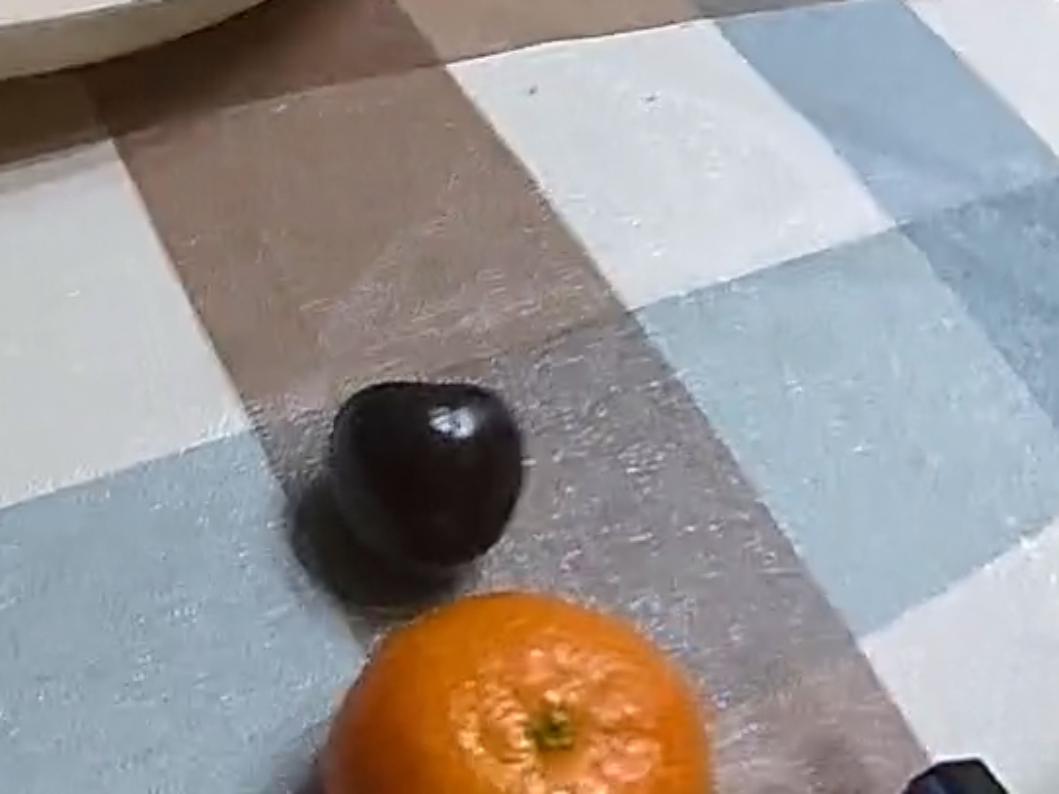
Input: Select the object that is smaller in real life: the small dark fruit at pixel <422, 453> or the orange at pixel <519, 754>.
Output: the small dark fruit
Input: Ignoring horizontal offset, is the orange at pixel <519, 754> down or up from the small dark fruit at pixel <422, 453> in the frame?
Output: down
